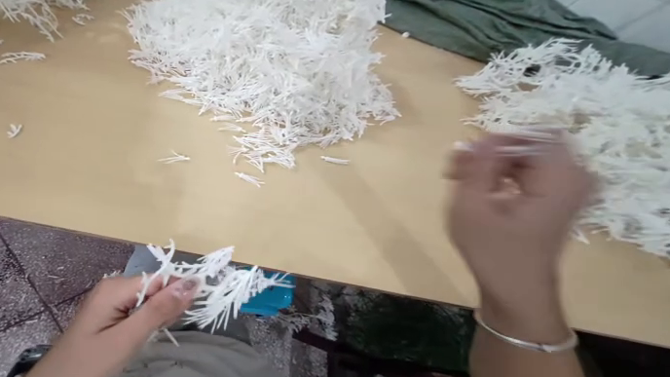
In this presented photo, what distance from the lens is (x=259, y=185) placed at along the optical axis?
313 millimetres

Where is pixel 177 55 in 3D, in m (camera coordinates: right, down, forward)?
(-0.163, -0.203, 0.322)

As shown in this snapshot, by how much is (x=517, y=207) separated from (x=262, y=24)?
0.865 ft

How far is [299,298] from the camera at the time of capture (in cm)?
114.9

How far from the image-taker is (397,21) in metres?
0.61

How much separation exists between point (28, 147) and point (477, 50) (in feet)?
2.30

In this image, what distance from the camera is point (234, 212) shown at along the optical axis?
0.29 metres

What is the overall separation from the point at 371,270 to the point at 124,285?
9.70 inches

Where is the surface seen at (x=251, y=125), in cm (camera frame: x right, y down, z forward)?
(-8.4, -9.4, 34.6)

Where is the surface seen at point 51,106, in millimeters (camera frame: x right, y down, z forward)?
(-252, -111, 219)

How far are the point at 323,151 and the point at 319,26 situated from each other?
0.16 m

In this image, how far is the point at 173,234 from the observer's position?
0.24m

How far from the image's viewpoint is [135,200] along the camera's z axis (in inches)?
9.03

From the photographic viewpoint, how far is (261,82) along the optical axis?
1.077 ft

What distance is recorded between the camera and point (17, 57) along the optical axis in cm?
22.1

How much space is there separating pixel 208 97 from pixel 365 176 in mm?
208

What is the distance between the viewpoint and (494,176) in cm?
22.8
